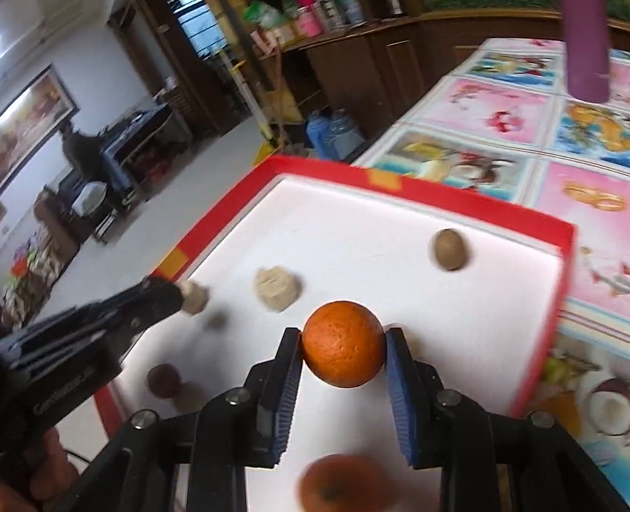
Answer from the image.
1. Estimate depth: the orange @ (x=343, y=351). Answer in centimeters.
11 centimetres.
2. Estimate depth: the spot at pixel (x=147, y=244). Answer in centimeters.
231 centimetres.
3. Estimate depth: the spot at pixel (x=501, y=22). Answer in centimeters.
78 centimetres.
4. Estimate depth: the spot at pixel (x=132, y=28). Answer in centimeters.
305 centimetres.
5. Estimate depth: the spot at pixel (x=562, y=280). Answer in centimeters.
12 centimetres.
6. Estimate depth: the spot at pixel (x=267, y=149). Answer in centimeters.
231 centimetres.
